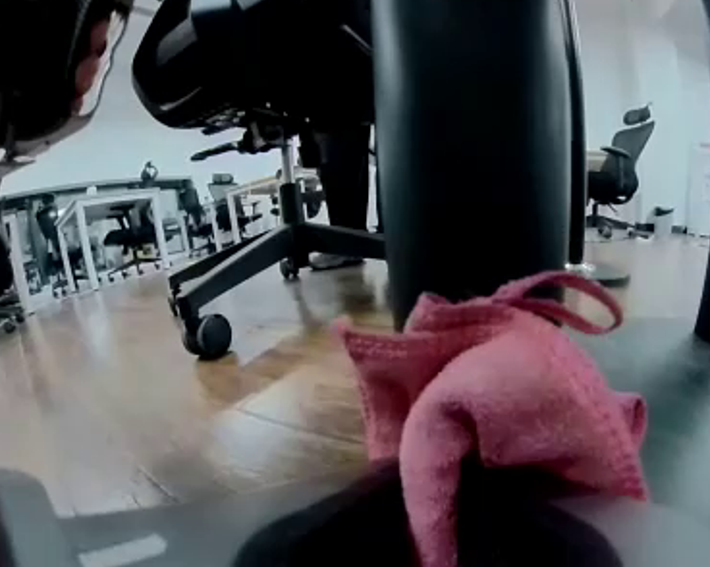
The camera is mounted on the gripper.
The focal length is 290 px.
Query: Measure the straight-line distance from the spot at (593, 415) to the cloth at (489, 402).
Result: It comes to 3.2 centimetres.
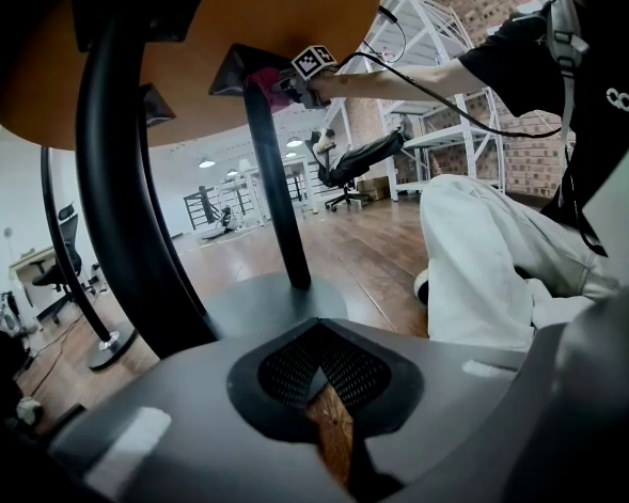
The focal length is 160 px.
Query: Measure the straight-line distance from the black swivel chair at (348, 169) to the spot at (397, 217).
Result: It comes to 88.8 centimetres.
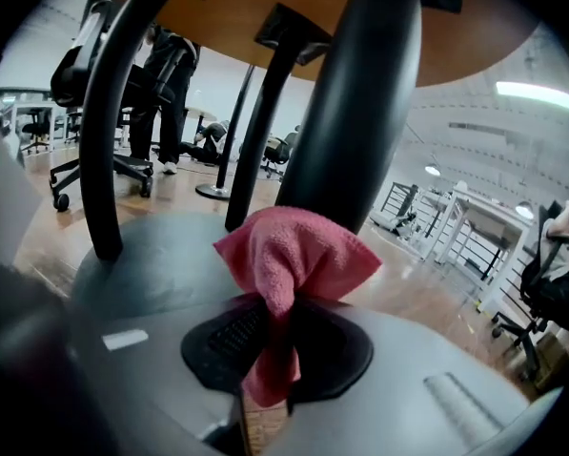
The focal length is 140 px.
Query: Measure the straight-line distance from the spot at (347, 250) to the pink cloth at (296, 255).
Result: It comes to 3.5 centimetres.
